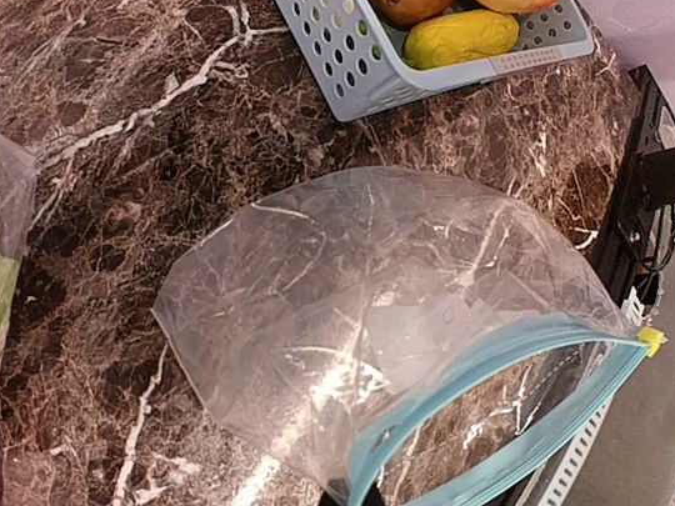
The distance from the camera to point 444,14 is 306 mm.
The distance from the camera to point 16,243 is 141 mm.
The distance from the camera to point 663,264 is 407 mm.
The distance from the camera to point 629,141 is 417 mm.
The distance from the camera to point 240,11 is 240 mm.
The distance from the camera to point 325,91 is 247 mm.
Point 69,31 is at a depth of 196 mm.
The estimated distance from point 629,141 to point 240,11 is 444 mm.
